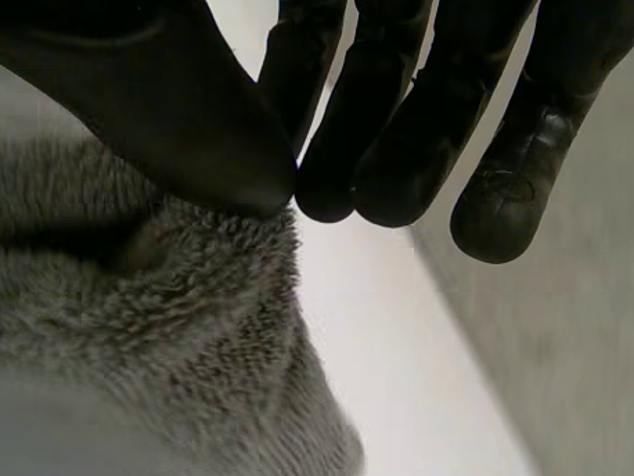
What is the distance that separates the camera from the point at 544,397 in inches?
23.23

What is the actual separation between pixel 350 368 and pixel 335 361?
0.017 meters

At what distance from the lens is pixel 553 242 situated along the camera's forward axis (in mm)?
600

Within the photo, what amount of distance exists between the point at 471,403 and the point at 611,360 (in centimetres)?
15.4

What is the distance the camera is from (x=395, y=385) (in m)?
0.451

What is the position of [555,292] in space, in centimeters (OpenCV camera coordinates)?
(26.2, 6.0, 59.3)

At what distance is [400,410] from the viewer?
1.429ft

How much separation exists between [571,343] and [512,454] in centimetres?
13.5

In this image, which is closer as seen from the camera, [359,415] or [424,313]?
[359,415]

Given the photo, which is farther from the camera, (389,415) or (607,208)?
(607,208)

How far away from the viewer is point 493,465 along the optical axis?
1.689ft

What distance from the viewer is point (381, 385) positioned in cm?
43.2

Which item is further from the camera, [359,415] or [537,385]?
[537,385]

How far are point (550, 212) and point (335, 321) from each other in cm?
31.3

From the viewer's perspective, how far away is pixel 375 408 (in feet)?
1.341

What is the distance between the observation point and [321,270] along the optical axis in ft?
1.501

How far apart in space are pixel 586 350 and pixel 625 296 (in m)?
0.069

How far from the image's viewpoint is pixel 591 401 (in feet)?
1.853

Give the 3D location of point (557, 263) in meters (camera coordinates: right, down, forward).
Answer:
(0.264, 0.028, 0.595)

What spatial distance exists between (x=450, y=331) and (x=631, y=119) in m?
0.294

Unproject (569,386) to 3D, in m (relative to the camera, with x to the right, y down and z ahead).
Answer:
(0.273, 0.161, 0.577)
